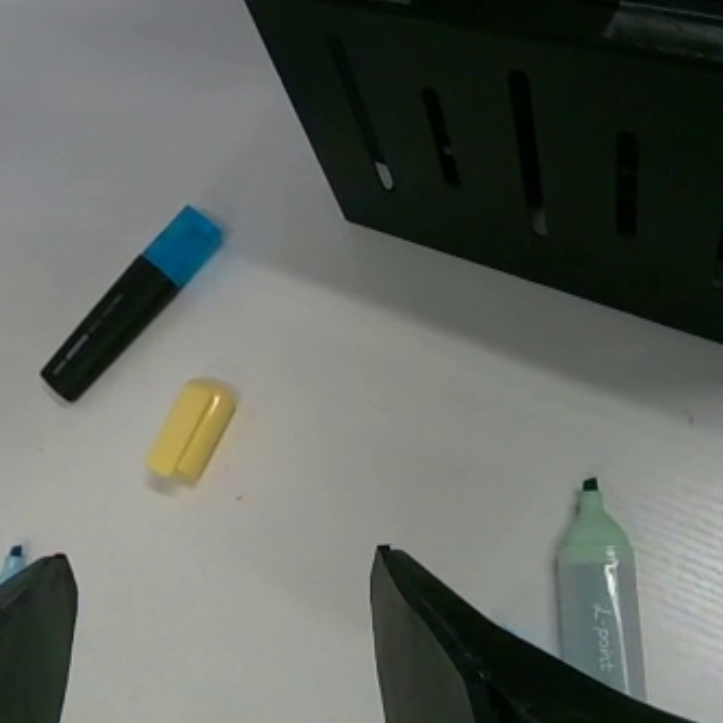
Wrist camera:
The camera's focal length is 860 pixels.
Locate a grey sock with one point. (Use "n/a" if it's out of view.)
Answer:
n/a
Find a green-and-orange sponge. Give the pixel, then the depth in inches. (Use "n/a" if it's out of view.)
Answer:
n/a
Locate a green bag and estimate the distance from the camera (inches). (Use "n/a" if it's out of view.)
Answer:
n/a
